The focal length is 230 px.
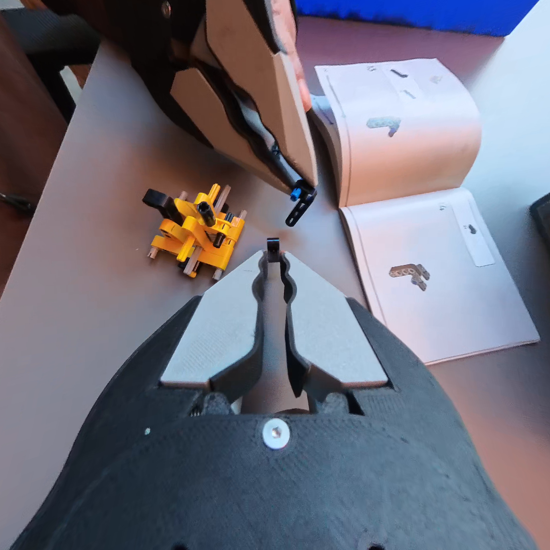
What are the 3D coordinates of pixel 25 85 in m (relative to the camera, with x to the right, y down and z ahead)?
(-0.233, -0.177, 0.215)

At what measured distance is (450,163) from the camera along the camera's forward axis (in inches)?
6.62

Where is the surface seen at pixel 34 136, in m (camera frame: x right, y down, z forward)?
(-0.231, -0.134, 0.222)

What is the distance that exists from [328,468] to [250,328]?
0.147ft

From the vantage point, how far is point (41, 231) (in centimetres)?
17.2

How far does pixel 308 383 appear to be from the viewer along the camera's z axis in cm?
7.1

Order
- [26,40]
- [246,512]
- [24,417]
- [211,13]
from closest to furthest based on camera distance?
[246,512] → [211,13] → [24,417] → [26,40]

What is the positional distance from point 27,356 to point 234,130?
0.191m

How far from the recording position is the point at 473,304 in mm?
156

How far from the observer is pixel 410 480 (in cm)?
4.3

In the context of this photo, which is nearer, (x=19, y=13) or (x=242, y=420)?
(x=242, y=420)

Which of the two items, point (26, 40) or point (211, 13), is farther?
point (26, 40)

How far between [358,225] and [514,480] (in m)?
0.173

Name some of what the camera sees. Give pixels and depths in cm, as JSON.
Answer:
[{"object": "beam", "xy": [299, 208], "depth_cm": 15.2}, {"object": "open instruction booklet", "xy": [416, 208], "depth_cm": 17.6}]

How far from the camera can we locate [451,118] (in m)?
0.160

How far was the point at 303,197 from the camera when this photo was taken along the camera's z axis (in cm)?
14.3

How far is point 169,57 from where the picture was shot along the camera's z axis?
0.435 ft

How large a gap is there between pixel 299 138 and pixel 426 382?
0.126 m
